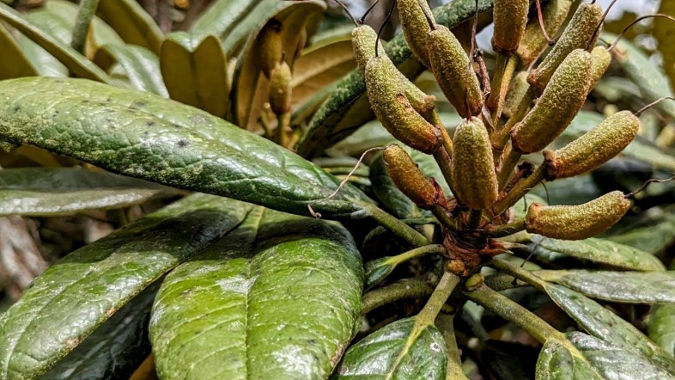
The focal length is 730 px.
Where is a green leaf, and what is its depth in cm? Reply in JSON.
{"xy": [152, 143], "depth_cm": 13.4}
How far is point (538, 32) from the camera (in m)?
0.17
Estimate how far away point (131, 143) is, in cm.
13.3
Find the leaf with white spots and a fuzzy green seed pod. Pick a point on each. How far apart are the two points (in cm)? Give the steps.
Leaf with white spots: pixel (257, 331), depth ≈ 11.7 cm
Fuzzy green seed pod: pixel (555, 104), depth ≈ 13.7 cm
Gap in the image plane ≈ 6.3 cm
Depth gap = 13.7 - 11.7 = 2.0 cm
Straight-line distance = √(gap in the image plane² + depth gap²) = √(6.3² + 2.0²) = 6.6 cm
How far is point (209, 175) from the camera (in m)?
0.14
